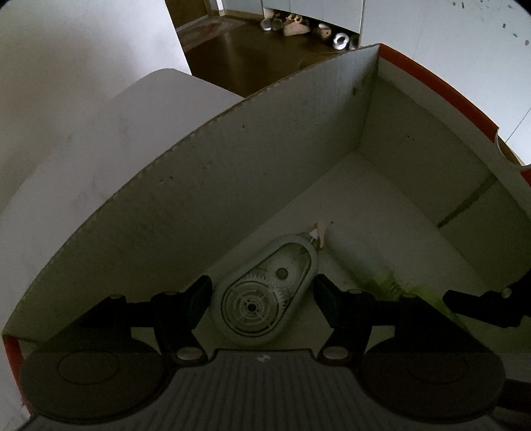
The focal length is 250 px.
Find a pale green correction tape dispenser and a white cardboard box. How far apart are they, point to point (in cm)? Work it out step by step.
Pale green correction tape dispenser: at (265, 292), depth ≈ 14.9 cm
White cardboard box: at (252, 172), depth ≈ 13.5 cm
Offset across the image ≈ 7.1 cm
Depth offset = 14.9 - 13.5 = 1.4 cm
Distance = sqrt(offset across the image^2 + depth offset^2) = sqrt(7.1^2 + 1.4^2) = 7.2 cm
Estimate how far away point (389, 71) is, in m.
0.118
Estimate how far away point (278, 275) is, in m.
0.153
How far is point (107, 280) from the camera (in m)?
0.110
